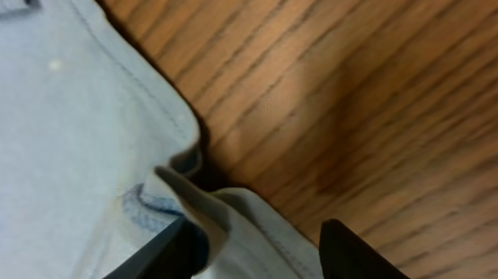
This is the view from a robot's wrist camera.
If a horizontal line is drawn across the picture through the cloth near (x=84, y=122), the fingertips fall below it.
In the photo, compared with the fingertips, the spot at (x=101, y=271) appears lower.
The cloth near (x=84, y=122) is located 9.4 cm from the end effector's fingertips.
